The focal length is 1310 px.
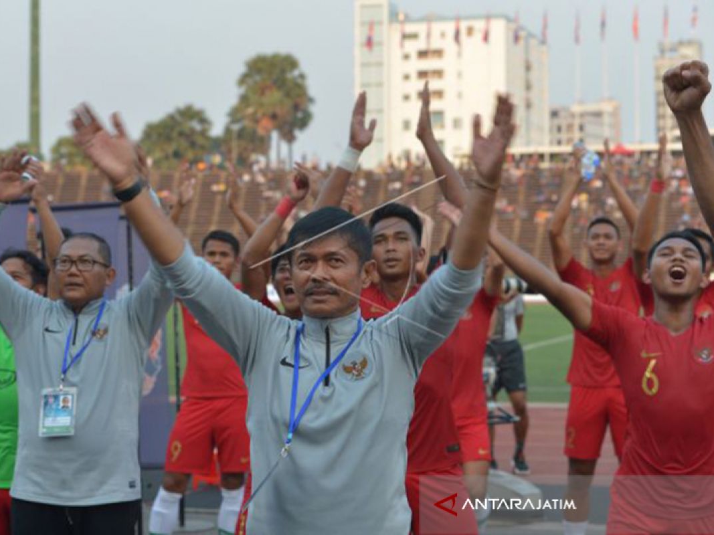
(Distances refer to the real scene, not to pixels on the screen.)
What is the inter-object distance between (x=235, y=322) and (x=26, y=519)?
6.71 feet

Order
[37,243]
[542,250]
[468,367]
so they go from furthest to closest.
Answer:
[542,250] > [37,243] > [468,367]

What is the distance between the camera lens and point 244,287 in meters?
5.85

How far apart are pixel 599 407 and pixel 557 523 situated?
104cm

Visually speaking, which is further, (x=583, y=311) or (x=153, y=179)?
(x=153, y=179)

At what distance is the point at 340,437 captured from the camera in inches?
148

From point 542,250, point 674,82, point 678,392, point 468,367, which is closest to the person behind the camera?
point 674,82

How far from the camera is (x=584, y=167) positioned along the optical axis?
7597 millimetres

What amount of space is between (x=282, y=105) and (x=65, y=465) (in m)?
65.7

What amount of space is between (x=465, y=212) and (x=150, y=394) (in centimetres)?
640

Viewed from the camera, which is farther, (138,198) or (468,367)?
(468,367)

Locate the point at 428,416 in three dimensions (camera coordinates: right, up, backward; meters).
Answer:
(0.31, -0.65, -5.73)

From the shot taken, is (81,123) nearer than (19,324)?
Yes

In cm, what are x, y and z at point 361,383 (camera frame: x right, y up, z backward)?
(1, -34, -382)

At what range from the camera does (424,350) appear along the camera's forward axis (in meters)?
3.92

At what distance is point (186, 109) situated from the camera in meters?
69.7

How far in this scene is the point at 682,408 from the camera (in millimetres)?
5354

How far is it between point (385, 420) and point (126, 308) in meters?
2.22

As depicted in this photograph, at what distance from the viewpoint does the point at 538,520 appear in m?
9.30

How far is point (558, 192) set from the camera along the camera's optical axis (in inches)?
1997

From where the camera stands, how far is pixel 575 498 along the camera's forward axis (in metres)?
8.21

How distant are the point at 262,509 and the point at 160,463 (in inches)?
232

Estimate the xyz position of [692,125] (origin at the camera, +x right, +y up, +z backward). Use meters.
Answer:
(0.90, 0.38, -3.52)
